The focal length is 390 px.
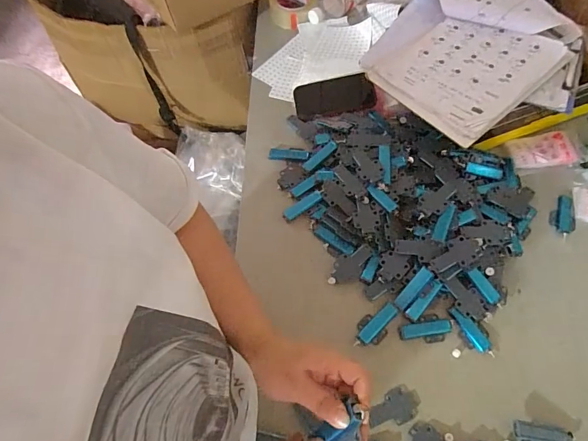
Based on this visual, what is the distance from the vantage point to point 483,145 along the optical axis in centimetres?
71.7

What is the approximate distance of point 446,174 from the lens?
0.67 meters

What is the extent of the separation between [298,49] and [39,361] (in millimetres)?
830

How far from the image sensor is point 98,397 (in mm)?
259

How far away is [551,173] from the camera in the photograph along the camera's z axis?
700 mm

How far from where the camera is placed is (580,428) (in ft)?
1.65

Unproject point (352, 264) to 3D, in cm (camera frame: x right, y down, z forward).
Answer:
(9.8, 7.3, 63.0)

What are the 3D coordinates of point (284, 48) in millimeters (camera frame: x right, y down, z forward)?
(-20, -396, 900)

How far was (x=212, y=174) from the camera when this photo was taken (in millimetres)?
1101

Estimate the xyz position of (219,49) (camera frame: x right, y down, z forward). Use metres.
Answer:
(-0.176, -0.412, 0.954)

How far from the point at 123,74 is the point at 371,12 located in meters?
0.63

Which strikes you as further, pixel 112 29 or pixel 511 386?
pixel 112 29

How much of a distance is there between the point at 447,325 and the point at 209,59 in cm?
80.5

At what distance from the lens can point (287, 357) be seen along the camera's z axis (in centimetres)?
37.7

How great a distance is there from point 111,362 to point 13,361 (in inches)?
2.19

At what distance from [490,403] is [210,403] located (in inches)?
16.06

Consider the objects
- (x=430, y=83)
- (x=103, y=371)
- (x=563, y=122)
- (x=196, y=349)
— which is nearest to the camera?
(x=103, y=371)

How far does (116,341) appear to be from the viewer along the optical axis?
0.890 feet

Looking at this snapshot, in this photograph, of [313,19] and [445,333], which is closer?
[445,333]

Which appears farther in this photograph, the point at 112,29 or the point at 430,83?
the point at 112,29

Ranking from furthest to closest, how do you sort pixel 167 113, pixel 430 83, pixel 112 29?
pixel 167 113, pixel 112 29, pixel 430 83

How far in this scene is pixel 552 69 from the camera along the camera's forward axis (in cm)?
66.6

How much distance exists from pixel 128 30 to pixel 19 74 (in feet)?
2.53
